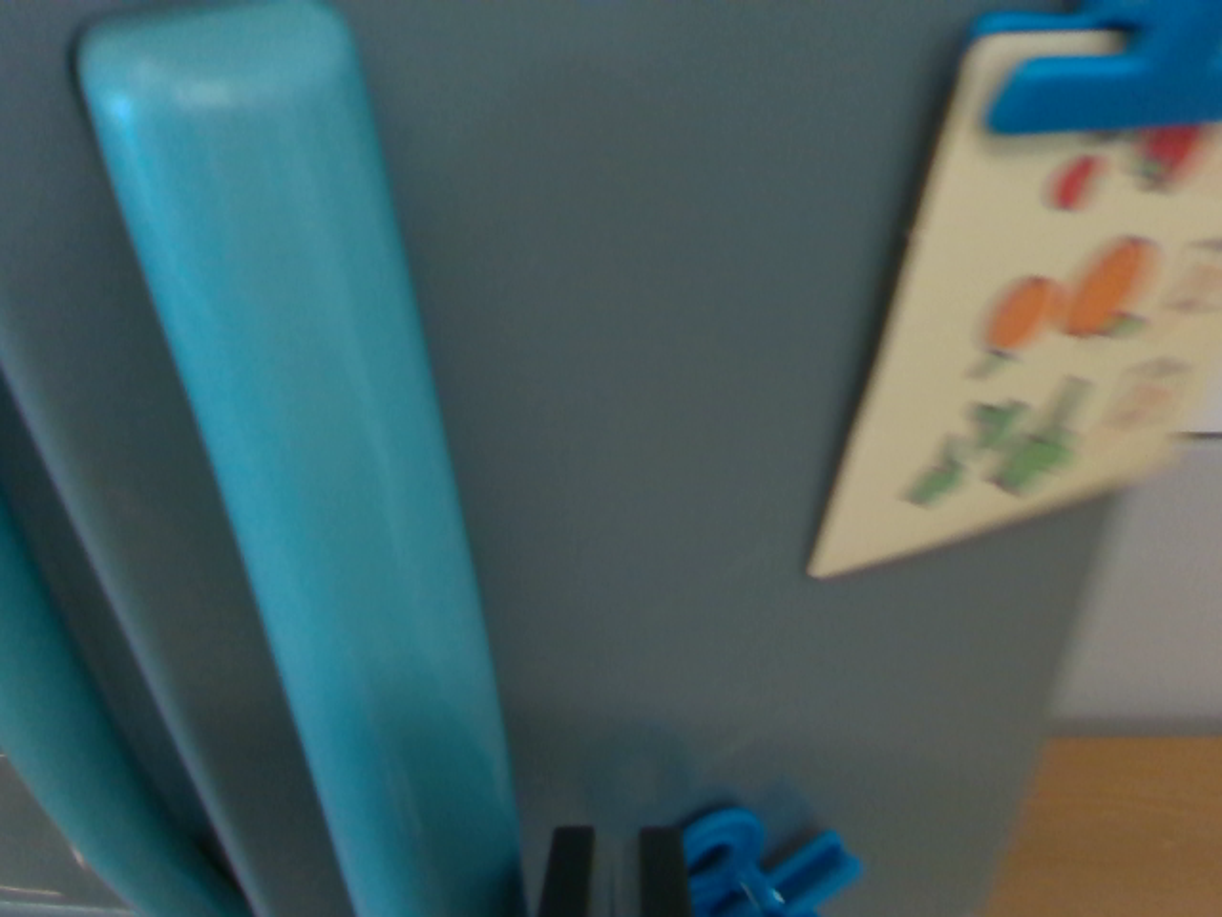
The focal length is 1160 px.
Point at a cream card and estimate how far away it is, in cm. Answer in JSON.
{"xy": [1012, 363], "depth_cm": 15.6}
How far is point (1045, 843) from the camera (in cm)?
49.4
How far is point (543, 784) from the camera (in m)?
0.158
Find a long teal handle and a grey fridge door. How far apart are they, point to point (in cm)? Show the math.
Long teal handle: at (306, 478), depth ~ 9.4 cm
Grey fridge door: at (688, 440), depth ~ 13.5 cm
Difference across the image ~ 3.4 cm
Depth difference = 13.5 - 9.4 = 4.1 cm
Straight-line distance = sqrt(difference across the image**2 + depth difference**2) = sqrt(3.4**2 + 4.1**2) = 5.3 cm
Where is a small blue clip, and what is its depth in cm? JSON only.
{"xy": [764, 870], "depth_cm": 20.4}
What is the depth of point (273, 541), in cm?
9.8
